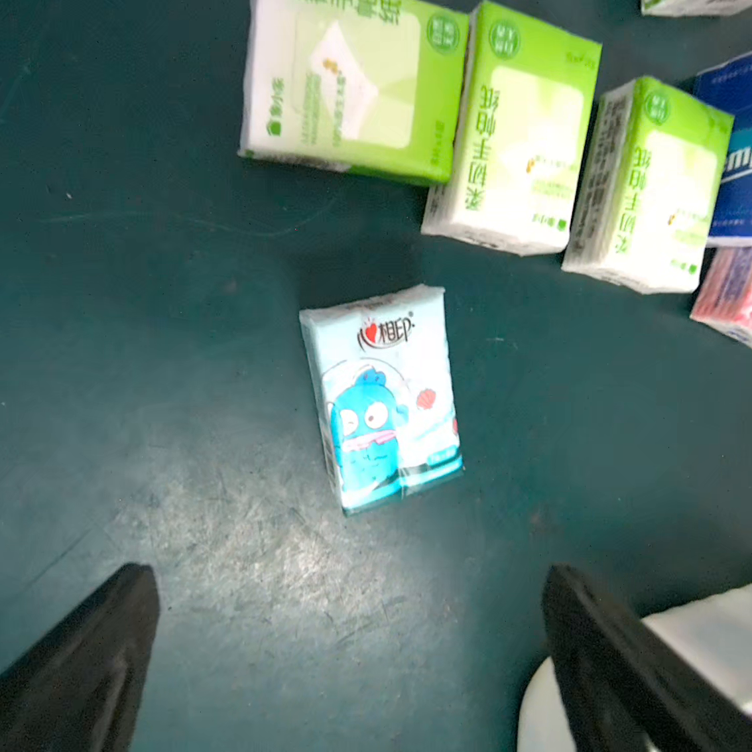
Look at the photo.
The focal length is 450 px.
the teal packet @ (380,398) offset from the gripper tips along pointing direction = 7.3 centimeters
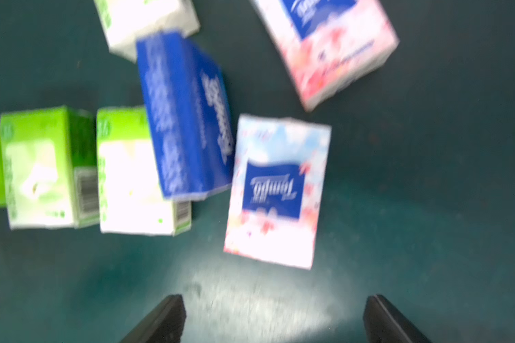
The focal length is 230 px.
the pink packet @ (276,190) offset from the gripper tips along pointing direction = 5.1 centimeters
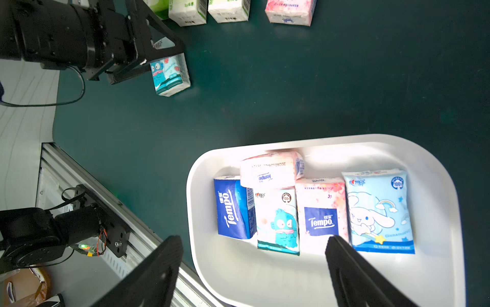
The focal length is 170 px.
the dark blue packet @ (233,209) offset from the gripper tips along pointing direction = 10.7 centimeters
